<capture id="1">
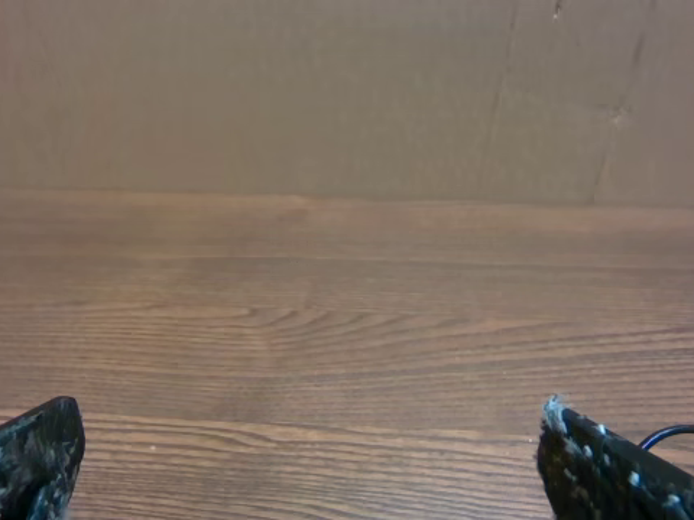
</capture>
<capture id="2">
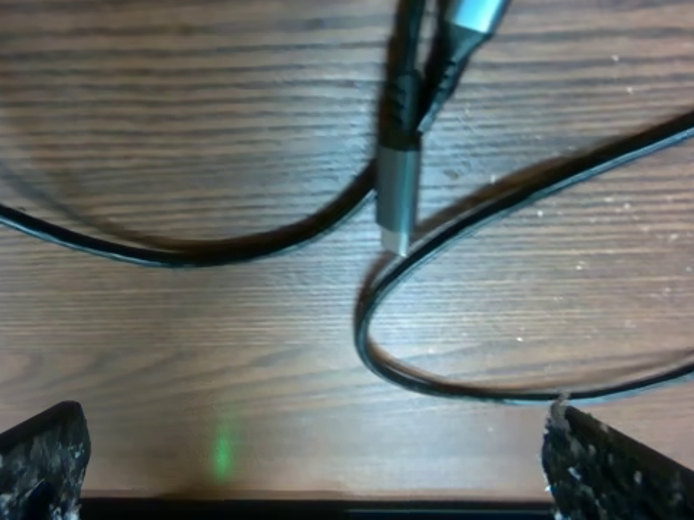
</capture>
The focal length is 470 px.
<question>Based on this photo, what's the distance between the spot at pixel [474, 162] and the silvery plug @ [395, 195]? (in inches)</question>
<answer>About 1 inch.</answer>
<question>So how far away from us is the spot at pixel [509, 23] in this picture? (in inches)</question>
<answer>About 4 inches.</answer>
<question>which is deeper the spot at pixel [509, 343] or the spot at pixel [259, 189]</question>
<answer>The spot at pixel [509, 343].</answer>
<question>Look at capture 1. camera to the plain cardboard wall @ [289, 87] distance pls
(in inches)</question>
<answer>About 22 inches.</answer>
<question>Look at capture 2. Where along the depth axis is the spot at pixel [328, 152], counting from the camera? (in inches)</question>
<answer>About 5 inches.</answer>
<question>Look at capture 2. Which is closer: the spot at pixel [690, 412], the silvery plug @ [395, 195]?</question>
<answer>The silvery plug @ [395, 195].</answer>
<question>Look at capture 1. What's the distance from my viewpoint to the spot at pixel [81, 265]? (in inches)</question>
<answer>About 18 inches.</answer>
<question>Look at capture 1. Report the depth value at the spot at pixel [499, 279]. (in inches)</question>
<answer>About 18 inches.</answer>
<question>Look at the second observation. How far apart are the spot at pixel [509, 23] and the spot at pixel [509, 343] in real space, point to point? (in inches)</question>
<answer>About 5 inches.</answer>
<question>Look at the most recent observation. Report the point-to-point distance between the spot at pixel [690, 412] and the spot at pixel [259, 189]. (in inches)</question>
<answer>About 9 inches.</answer>
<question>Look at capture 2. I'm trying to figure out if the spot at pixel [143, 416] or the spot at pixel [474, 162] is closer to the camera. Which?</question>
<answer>The spot at pixel [474, 162].</answer>
